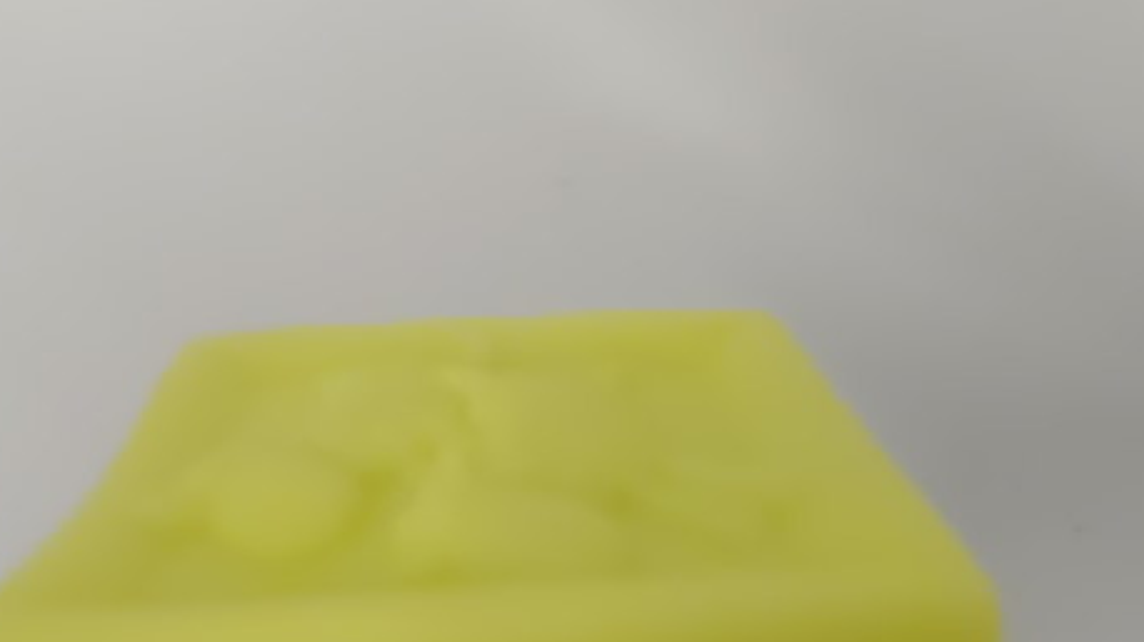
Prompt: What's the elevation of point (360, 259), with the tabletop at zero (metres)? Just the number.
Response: 0.000

